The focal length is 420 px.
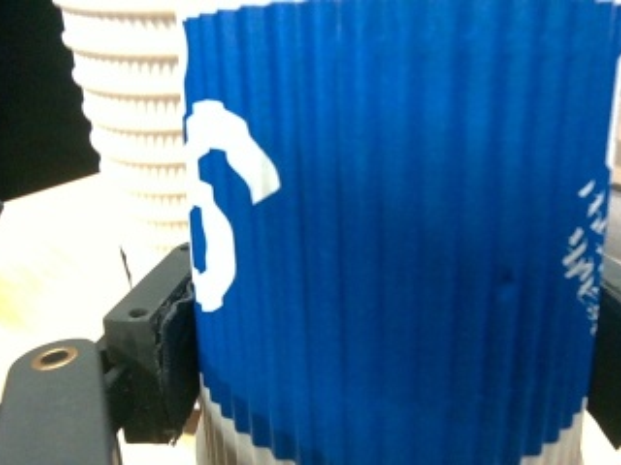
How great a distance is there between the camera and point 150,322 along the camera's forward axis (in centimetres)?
6.6

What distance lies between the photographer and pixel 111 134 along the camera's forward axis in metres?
0.19

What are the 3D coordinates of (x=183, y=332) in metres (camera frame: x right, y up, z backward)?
(-0.022, -0.017, -0.075)

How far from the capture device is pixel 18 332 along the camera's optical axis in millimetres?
364

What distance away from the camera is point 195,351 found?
7.9cm

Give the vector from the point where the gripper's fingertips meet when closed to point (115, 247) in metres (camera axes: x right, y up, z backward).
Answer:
(-0.225, -0.009, -0.356)

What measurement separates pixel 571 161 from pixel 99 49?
0.564 ft

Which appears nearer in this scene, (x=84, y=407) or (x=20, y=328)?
(x=84, y=407)

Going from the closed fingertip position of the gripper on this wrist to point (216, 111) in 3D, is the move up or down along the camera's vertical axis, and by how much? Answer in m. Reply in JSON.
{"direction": "up", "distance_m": 0.022}

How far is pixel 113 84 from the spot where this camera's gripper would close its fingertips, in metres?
0.13

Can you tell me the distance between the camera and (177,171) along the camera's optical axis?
19.3cm

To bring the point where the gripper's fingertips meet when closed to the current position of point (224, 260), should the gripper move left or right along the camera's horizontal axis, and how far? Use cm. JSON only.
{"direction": "left", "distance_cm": 2.9}

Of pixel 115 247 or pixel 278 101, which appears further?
pixel 115 247

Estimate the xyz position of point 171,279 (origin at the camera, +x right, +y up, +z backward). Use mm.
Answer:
(-25, -9, -78)

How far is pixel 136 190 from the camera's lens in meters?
0.20

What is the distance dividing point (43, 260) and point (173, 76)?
36.4 cm

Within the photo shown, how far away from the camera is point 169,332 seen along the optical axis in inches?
2.77

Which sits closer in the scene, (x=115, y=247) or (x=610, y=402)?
(x=610, y=402)

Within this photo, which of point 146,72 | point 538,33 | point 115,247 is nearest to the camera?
point 538,33

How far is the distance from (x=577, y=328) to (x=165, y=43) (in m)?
0.16

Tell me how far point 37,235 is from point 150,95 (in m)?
0.40

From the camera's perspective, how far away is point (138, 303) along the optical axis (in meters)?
0.07

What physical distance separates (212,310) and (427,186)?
37 millimetres

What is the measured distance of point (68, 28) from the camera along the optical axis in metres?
0.17

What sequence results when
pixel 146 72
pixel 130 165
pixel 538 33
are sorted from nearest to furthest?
pixel 538 33 → pixel 146 72 → pixel 130 165

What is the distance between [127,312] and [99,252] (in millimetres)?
434

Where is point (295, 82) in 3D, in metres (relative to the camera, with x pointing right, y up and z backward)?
(-0.002, 0.017, -0.048)
